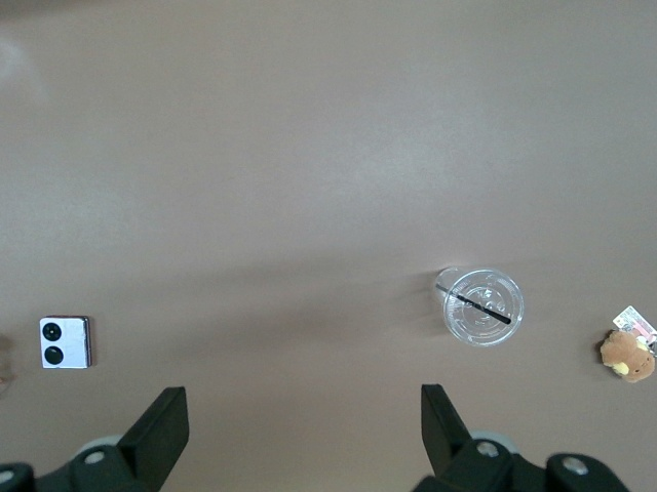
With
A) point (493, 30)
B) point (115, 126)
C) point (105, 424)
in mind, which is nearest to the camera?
point (493, 30)

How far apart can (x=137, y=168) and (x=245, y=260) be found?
22.5 cm

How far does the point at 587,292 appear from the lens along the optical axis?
0.612 meters

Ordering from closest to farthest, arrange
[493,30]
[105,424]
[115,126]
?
[493,30], [115,126], [105,424]

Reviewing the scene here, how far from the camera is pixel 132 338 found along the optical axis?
2.155 ft

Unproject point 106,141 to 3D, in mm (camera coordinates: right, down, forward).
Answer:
(-355, -167, 622)

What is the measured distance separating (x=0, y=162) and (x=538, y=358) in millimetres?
917

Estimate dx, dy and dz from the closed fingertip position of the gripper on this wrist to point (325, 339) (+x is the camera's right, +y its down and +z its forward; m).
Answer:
(0.003, 0.089, 0.477)

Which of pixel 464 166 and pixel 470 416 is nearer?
pixel 464 166

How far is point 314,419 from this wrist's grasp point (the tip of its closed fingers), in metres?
0.542

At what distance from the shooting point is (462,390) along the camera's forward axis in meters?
0.639

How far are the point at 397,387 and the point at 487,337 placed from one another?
211 mm

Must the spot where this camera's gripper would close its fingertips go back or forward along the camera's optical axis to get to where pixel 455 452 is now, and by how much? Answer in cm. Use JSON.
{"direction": "back", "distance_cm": 5.2}

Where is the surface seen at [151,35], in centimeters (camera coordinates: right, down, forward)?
(-27.4, -32.4, 60.0)

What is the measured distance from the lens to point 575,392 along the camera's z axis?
63.0 cm

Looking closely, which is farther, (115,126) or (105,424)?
(105,424)

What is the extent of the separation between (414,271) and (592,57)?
40.5 cm

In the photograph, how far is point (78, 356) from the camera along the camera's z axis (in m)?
0.649

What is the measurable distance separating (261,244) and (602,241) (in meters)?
0.525

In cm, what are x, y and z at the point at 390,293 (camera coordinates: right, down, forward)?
(9.4, 7.3, 62.7)

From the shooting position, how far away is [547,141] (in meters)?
0.590

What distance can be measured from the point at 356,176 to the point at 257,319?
0.909ft

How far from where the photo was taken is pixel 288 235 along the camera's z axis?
62.5 cm

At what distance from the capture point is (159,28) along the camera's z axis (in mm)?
598

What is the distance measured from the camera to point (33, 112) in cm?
62.3

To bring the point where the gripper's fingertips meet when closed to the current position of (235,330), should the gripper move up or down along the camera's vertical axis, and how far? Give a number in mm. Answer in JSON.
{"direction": "down", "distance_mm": 76}

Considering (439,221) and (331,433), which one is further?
(331,433)
